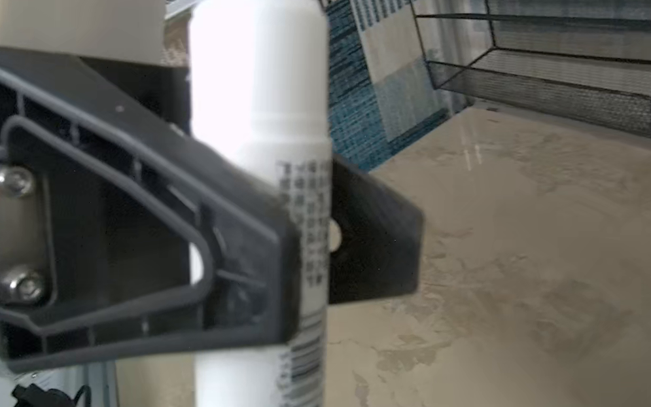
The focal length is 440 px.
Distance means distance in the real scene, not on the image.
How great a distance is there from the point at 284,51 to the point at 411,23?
0.793m

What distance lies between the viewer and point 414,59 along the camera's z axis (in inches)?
32.57

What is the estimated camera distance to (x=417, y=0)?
79.1 centimetres

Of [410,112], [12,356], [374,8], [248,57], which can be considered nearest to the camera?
[248,57]

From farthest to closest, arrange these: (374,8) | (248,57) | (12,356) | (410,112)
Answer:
(410,112) > (374,8) > (12,356) > (248,57)

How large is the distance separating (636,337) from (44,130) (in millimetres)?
468

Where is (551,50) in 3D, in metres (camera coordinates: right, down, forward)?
(0.306, -0.199, 0.687)

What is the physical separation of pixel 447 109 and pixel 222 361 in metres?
0.881

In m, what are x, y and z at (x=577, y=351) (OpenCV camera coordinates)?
(0.211, 0.120, 0.413)

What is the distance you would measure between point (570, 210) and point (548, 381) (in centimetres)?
22.0

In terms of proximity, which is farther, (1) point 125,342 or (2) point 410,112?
(2) point 410,112

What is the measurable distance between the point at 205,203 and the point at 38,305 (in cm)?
5.6

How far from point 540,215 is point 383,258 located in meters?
0.533

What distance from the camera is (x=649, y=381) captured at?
378 millimetres

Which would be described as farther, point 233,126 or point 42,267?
point 42,267

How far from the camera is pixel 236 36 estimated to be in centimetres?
6.5

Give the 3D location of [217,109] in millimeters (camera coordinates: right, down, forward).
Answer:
(-17, -13, 67)

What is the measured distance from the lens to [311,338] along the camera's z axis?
73 mm

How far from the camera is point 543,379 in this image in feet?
1.314

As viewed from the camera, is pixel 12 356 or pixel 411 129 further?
pixel 411 129

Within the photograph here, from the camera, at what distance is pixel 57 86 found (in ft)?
0.243

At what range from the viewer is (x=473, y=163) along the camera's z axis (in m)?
0.691

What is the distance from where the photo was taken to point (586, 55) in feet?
2.109
